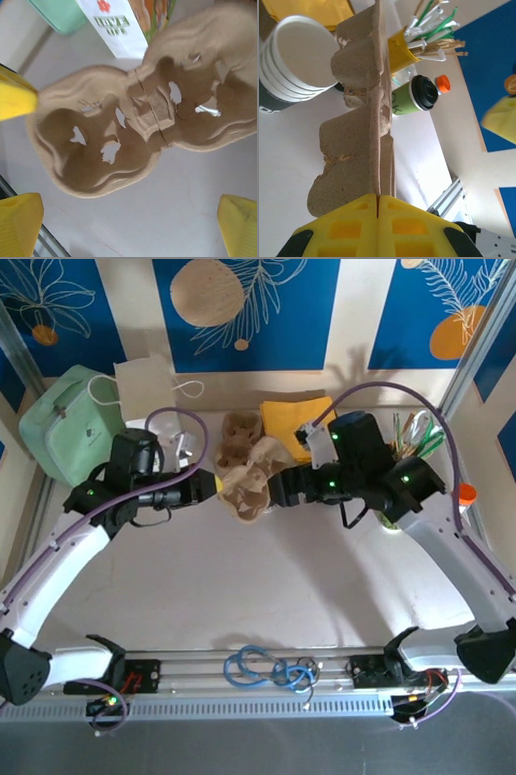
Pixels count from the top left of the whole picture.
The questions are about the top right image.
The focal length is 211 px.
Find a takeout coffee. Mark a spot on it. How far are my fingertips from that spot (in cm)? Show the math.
Where the fingertips would meet: pixel (378, 206), depth: about 9.4 cm
Takeout coffee: pixel (414, 99), depth: about 48.9 cm
Forward = object depth - fingertip depth = 48.9 - 9.4 = 39.5 cm
Right of the fingertips: about 9.0 cm
Down from the fingertips: about -10.2 cm
Distance = sqrt(forward^2 + right^2 + down^2) = sqrt(39.5^2 + 9.0^2 + (-10.2)^2) = 41.8 cm
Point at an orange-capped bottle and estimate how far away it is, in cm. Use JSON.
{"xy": [442, 83], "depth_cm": 61.5}
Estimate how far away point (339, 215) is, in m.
0.073
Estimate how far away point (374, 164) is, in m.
0.100
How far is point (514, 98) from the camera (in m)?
0.201
